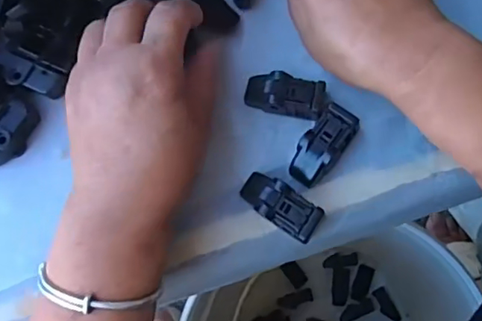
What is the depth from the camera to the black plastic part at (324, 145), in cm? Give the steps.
Edges: (346, 110), (297, 181)
Physical size across the line of sight ≈ 5.2 cm
Size in pixels = √((346 − 297)² + (181 − 110)²) = 86 px
Focal length ≈ 540 px
Depth = focal length × physical size / size in pixels = 540 × 5.2 / 86 = 32.7 cm
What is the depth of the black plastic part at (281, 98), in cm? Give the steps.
Edges: (246, 85), (327, 105)
Physical size across the line of sight ≈ 5.2 cm
Size in pixels = √((327 − 246)² + (105 − 85)²) = 83 px
Depth = focal length × physical size / size in pixels = 540 × 5.2 / 83 = 33.8 cm
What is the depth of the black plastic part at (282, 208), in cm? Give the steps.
Edges: (246, 180), (315, 229)
Physical size across the line of sight ≈ 4.9 cm
Size in pixels = √((315 − 246)² + (229 − 180)²) = 85 px
Depth = focal length × physical size / size in pixels = 540 × 4.9 / 85 = 31.1 cm
